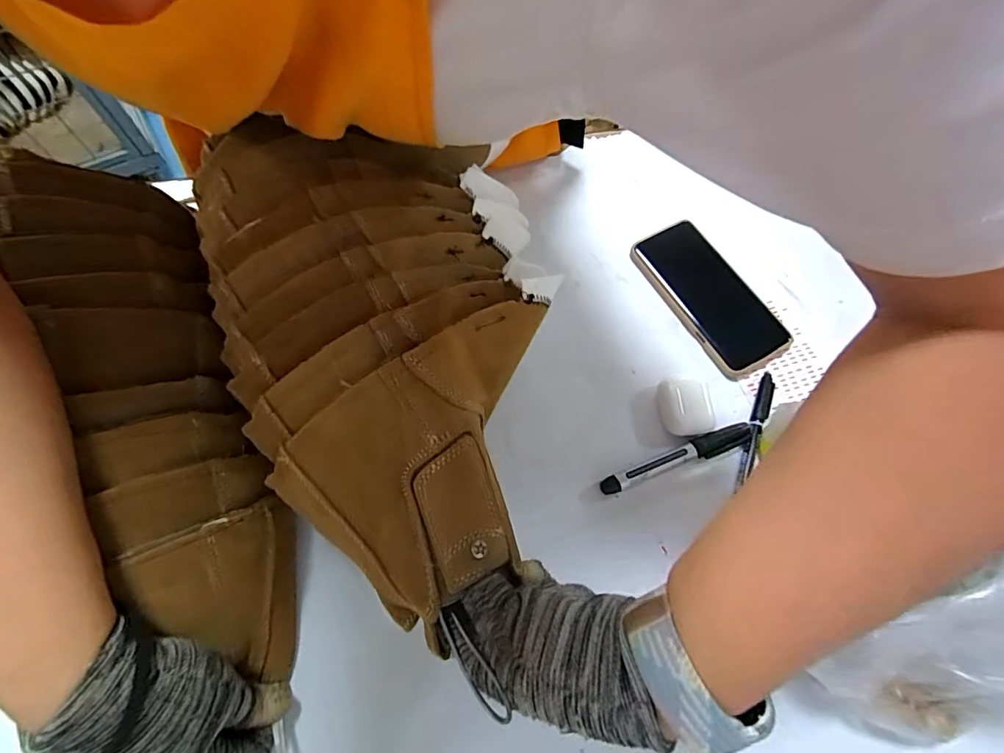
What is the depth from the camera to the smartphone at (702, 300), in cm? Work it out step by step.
Edge pixels: (655, 233), (764, 366)
Actual span across the line of sight: about 16.6 cm
Apparent span = sqrt((764 - 655)^2 + (366 - 233)^2) = 172 px
Focal length: about 480 px
Depth = focal length * actual span / apparent span = 480 * 16.6 / 172 = 46.3 cm
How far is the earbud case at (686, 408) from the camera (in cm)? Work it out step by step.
Edge pixels: (657, 408), (713, 408)
Actual span across the line of sight: about 4.9 cm
Apparent span = 713 - 657 = 56 px
Depth = focal length * actual span / apparent span = 480 * 4.9 / 56 = 42.0 cm
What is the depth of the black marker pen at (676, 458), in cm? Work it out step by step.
Edge pixels: (599, 486), (754, 428)
Actual span across the line of sight: about 13.7 cm
Apparent span = sqrt((754 - 599)^2 + (486 - 428)^2) = 165 px
Depth = focal length * actual span / apparent span = 480 * 13.7 / 165 = 39.9 cm
